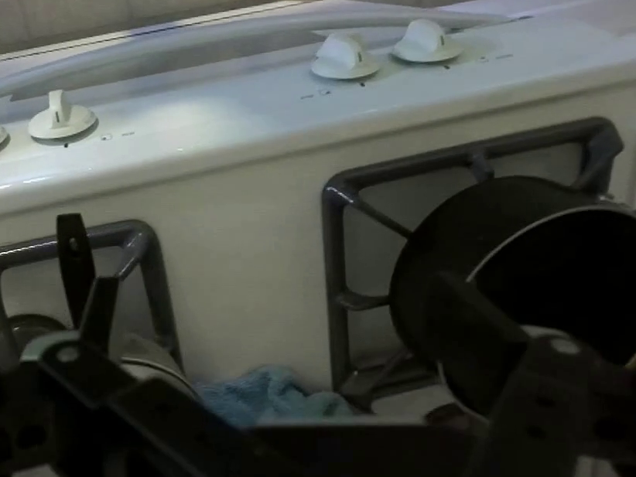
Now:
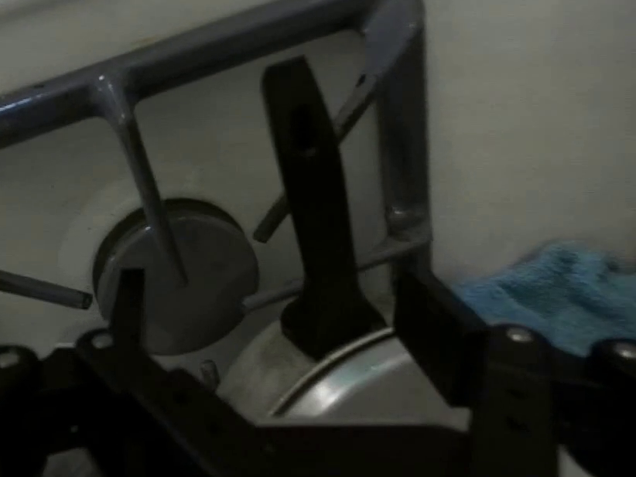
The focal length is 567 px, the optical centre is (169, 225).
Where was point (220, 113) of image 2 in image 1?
[55, 275]
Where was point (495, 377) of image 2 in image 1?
on the gripper
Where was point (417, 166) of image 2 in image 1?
[165, 315]
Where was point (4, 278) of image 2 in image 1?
out of view
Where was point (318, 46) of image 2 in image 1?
[104, 250]
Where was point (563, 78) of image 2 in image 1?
[252, 276]
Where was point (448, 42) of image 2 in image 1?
[178, 254]
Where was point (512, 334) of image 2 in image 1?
on the gripper
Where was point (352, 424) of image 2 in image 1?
on the gripper
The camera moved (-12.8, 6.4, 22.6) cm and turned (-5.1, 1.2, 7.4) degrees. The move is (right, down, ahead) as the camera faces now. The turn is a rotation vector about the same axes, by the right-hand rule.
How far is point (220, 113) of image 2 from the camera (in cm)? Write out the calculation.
In image 1: (55, 275)
Lens distortion: small
Corrected for the turn = (55, 275) rotated by (5.1, -1.2, -7.4) degrees = (47, 240)
Shift in x = 47 - 220 = -173 px
Pixels from centre = 47 - 169 = -122 px
Depth = (focal length × move right - pixels from centre × move ahead) / shift = (567 × (-12.8) - (-122) × 22.6) / (-173) = (-7257.6 - (-2757.2)) / (-173) = -4500.4 / (-173) = 26.0 cm
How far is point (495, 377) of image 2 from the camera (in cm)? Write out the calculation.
In image 1: it moves with the camera, so can't triangulate
Estimated depth ≈ 9.9 cm
